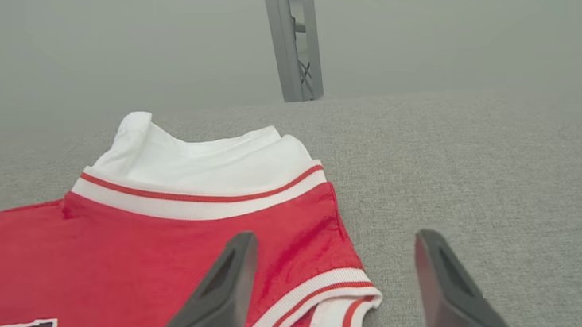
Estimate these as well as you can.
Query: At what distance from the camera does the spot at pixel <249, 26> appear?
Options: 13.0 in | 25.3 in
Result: 25.3 in
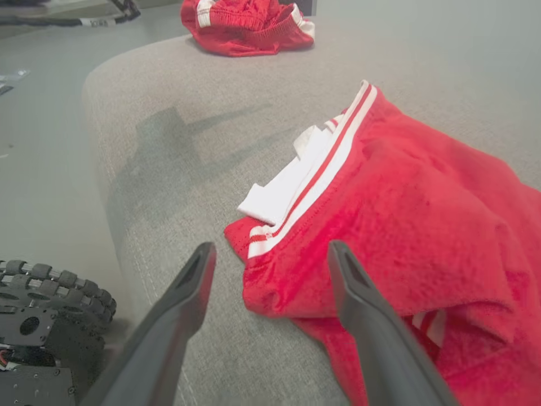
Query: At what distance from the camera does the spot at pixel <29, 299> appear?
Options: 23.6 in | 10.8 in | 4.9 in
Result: 10.8 in
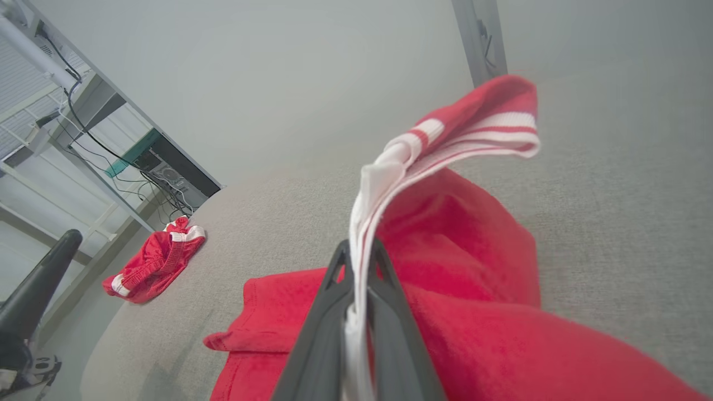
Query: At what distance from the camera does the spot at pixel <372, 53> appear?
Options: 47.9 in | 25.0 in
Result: 25.0 in
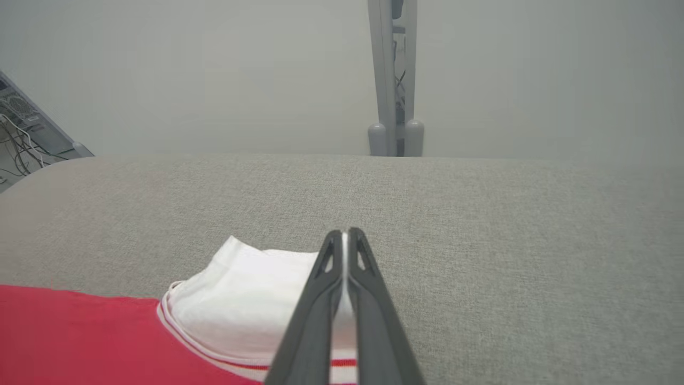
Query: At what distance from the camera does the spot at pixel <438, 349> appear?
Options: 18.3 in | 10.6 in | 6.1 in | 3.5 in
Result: 6.1 in
